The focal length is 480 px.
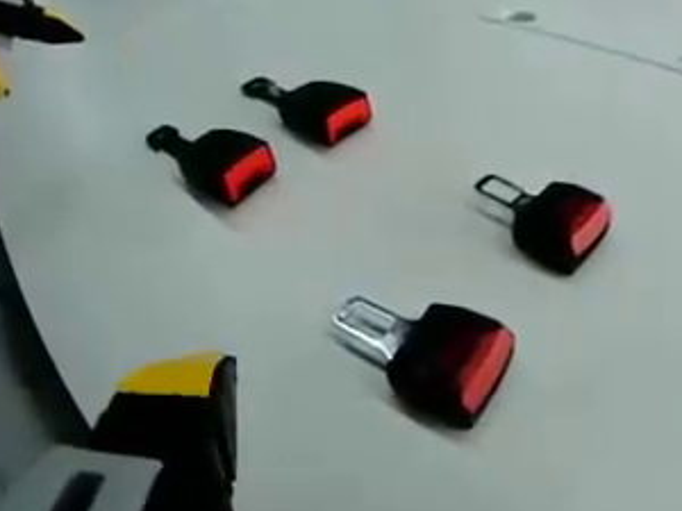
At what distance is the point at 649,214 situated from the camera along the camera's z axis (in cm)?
27.1

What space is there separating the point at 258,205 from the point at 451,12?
1.325ft

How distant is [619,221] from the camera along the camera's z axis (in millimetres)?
273

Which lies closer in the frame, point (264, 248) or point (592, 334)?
point (592, 334)

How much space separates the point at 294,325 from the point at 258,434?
0.07 m

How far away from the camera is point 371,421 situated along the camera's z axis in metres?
0.22

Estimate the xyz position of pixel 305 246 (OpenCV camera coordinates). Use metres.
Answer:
(-0.022, -0.005, 0.302)

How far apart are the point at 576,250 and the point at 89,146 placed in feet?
1.44

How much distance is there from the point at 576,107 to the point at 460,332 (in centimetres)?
27.0

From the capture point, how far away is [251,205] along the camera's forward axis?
1.106ft

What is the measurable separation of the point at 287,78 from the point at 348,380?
0.34 metres

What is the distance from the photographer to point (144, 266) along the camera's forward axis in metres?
0.31

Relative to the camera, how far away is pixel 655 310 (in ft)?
0.74

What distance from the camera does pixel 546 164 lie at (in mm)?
323

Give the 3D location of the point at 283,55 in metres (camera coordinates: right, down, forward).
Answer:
(-0.073, -0.220, 0.508)

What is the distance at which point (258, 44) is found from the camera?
1.781 feet

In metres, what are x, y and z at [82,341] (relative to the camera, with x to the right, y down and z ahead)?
(-0.165, 0.062, 0.271)

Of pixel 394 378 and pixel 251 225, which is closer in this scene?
pixel 394 378

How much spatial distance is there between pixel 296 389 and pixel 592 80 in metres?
0.39

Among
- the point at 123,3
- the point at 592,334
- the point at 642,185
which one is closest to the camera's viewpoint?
the point at 592,334

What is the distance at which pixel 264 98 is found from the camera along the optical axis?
0.43 metres

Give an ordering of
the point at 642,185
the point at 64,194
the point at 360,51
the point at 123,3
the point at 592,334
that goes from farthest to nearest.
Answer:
the point at 123,3 → the point at 360,51 → the point at 64,194 → the point at 642,185 → the point at 592,334
